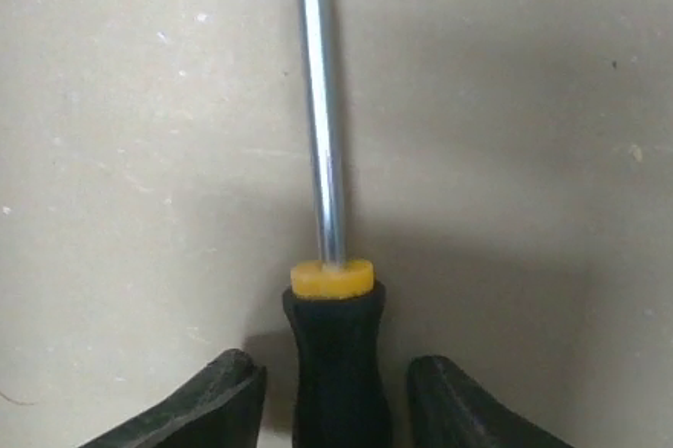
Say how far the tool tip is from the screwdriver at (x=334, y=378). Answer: Estimated at 0.013 m.
